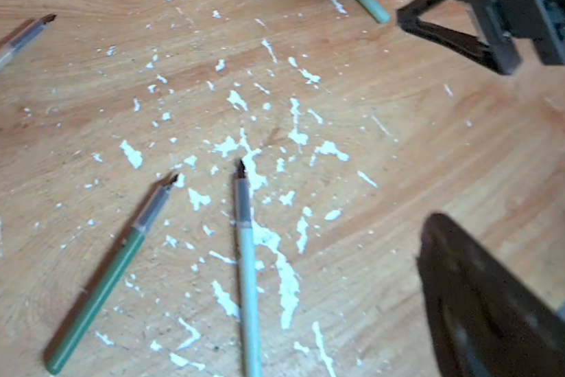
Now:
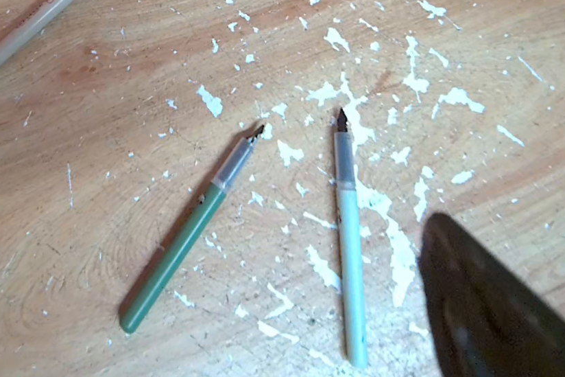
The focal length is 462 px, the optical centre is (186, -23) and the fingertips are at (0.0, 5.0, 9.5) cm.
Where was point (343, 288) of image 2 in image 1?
[241, 316]
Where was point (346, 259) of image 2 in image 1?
[244, 290]
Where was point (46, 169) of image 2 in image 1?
out of view
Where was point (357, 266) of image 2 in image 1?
[253, 295]
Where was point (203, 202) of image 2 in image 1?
[125, 245]
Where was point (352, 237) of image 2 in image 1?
[249, 270]
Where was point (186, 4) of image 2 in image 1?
[112, 67]
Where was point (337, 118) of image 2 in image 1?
[238, 167]
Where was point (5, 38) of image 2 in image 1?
out of view
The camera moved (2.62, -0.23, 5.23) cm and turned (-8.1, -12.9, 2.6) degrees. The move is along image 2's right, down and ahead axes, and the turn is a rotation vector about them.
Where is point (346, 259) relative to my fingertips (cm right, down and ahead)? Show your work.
Same point in image 1: (244, 290)
Lens distortion: small, but non-square pixels can throw off triangulation
Depth by eye ≈ 25.9 cm
Right of the camera ≈ 9.0 cm
Down from the camera ≈ 14.8 cm
Offset = (right, down, depth) - fingertips = (9.0, 14.8, 25.9) - (0.0, 5.0, 9.5) = (9.0, 9.8, 16.4) cm
Would the fingertips close on that exact spot? no
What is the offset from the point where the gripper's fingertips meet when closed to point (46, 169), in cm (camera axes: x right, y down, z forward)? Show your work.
Same point in image 1: out of view, so can't triangulate
Depth by eye ≈ 26.2 cm
Right of the camera ≈ -7.9 cm
Down from the camera ≈ 10.2 cm
Offset = (right, down, depth) - fingertips = (-7.9, 10.2, 26.2) - (0.0, 5.0, 9.5) = (-7.9, 5.2, 16.7) cm
Would the fingertips close on that exact spot? no
